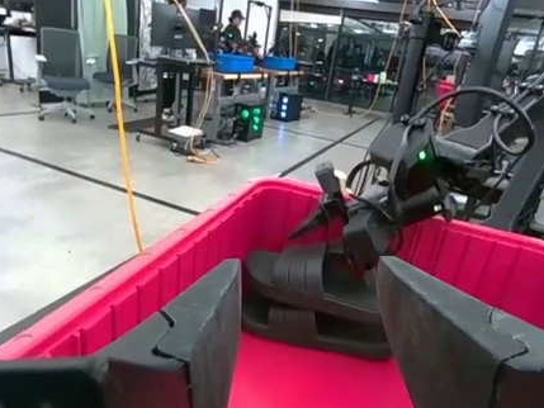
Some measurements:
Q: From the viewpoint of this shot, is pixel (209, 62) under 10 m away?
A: yes
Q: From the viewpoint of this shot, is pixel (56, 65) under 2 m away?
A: no
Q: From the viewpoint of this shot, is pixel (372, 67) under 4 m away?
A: no
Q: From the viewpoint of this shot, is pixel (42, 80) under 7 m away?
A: yes
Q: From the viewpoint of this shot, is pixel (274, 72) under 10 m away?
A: yes
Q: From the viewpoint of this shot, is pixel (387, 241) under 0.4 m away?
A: no
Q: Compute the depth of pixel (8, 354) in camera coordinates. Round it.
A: ~0.2 m
